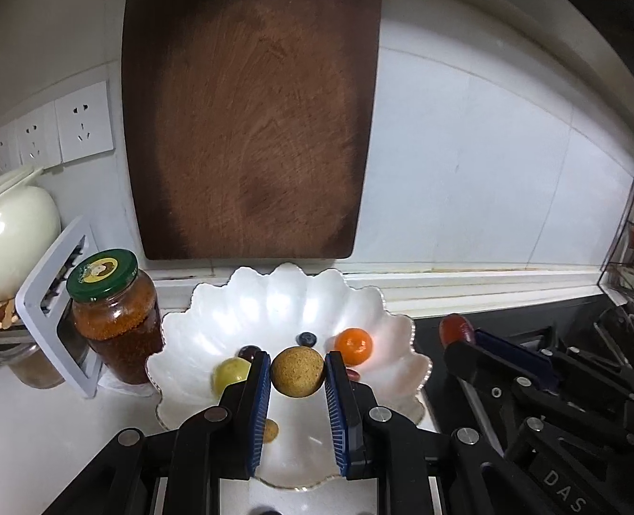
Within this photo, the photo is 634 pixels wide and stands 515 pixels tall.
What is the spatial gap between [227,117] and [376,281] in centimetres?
30.1

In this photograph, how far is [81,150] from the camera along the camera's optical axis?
0.830 ft

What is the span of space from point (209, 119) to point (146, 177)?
9.6 centimetres

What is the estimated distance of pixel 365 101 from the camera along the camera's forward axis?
0.269 m

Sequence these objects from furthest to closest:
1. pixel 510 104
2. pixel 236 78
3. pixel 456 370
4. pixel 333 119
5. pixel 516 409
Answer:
pixel 510 104
pixel 333 119
pixel 236 78
pixel 456 370
pixel 516 409

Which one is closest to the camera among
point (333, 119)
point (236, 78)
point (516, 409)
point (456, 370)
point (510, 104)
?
point (516, 409)

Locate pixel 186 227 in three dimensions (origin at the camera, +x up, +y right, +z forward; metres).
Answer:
(0.037, -0.151, 0.314)

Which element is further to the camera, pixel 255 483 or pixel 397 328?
pixel 397 328

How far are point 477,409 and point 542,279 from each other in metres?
0.402

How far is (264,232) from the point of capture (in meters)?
0.334

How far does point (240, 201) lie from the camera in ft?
1.018

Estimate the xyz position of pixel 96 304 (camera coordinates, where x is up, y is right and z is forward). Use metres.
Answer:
(-0.038, -0.200, 0.208)

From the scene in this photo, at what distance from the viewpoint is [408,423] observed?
6.9cm

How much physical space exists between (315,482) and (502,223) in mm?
462

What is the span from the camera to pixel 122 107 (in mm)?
227

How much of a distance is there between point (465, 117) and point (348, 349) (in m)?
0.331

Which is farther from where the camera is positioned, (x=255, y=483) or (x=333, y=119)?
(x=333, y=119)

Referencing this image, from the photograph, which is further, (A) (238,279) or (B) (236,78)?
(A) (238,279)

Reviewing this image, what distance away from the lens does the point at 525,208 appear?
16.11 inches

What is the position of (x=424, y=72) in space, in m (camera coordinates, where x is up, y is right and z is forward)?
(0.224, 0.131, 0.281)

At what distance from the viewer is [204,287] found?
330mm

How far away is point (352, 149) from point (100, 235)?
34.5 cm

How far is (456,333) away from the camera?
0.135 metres
